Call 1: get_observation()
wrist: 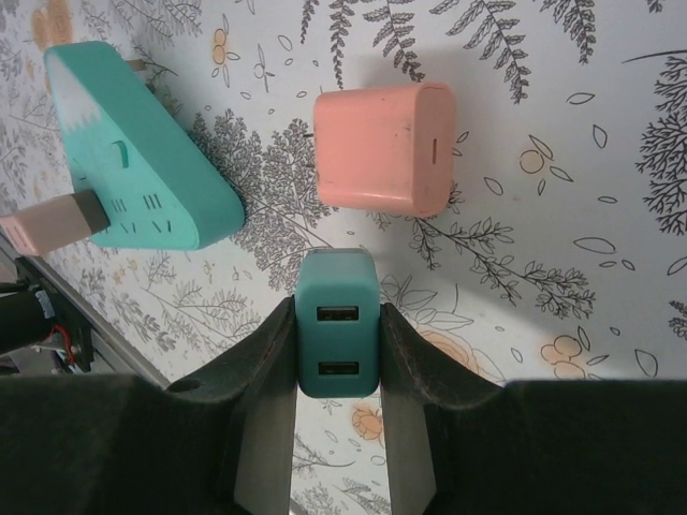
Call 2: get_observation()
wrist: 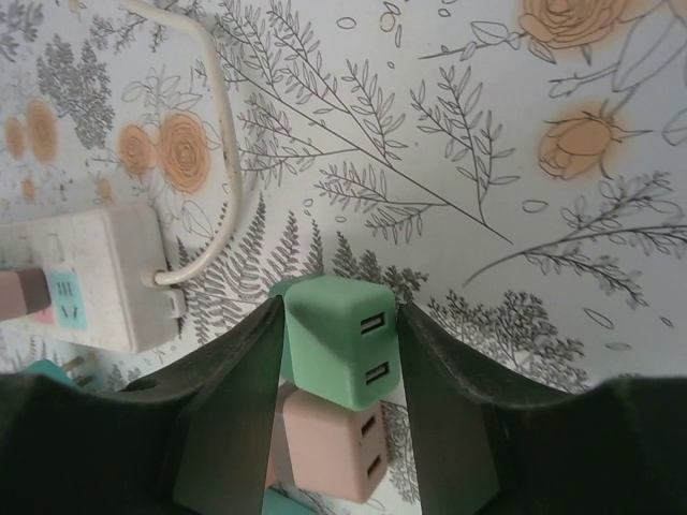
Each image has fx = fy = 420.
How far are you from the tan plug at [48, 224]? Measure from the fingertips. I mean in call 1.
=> ~19.4 centimeters.
